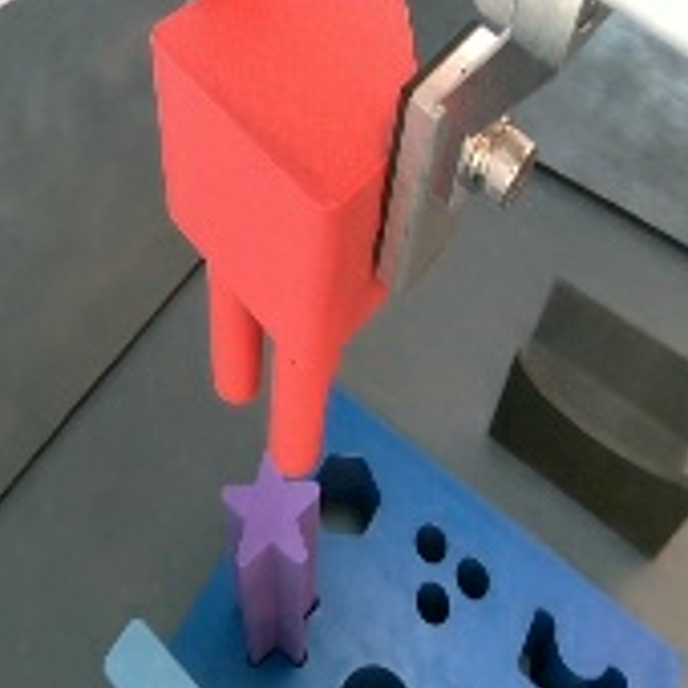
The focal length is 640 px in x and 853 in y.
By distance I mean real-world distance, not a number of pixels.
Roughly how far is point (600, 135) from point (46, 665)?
1.793 feet

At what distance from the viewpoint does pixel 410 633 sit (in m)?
0.360

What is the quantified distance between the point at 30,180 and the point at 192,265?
14.1 cm

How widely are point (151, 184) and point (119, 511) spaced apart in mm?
196

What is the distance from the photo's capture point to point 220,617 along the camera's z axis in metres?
0.355

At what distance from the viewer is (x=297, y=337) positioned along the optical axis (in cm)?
13.7

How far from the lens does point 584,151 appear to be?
59.4cm

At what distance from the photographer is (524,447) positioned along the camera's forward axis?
463 mm

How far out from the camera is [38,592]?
0.399m

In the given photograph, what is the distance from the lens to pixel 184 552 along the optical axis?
0.420 m

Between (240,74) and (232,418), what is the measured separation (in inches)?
14.05

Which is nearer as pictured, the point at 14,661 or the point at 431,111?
the point at 431,111

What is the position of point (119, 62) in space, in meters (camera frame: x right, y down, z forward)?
(-0.178, -0.167, 0.476)

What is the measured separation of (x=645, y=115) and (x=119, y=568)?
51.5 centimetres

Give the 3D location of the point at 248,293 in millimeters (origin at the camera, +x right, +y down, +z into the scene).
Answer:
(-22, -9, 143)

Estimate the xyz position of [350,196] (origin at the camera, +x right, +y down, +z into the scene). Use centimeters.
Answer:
(0.1, -2.0, 11.6)

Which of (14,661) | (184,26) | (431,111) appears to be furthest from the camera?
(14,661)

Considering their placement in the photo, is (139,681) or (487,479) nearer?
(139,681)

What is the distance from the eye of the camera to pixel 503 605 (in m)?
0.372

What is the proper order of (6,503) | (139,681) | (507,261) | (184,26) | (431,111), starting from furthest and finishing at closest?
(507,261) → (6,503) → (139,681) → (184,26) → (431,111)

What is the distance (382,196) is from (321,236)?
0.053ft

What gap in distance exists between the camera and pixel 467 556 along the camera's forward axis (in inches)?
15.09
